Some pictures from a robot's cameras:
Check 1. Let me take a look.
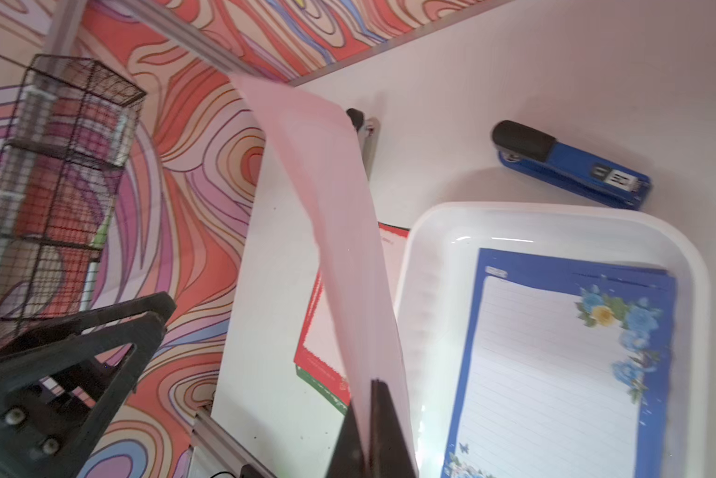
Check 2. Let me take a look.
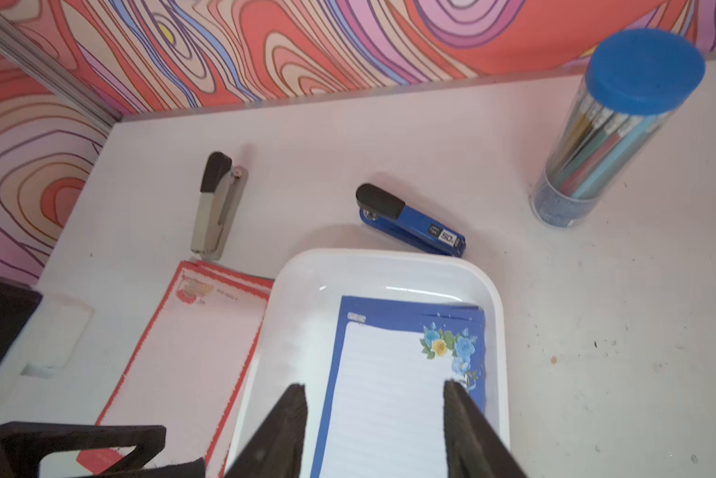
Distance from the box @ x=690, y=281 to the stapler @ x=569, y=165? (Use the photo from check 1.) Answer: 0.131 meters
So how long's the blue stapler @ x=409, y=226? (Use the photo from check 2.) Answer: 0.151 meters
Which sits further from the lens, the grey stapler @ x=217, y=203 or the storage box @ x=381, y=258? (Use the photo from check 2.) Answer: the grey stapler
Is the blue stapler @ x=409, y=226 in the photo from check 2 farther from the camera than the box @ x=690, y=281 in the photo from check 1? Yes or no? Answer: yes
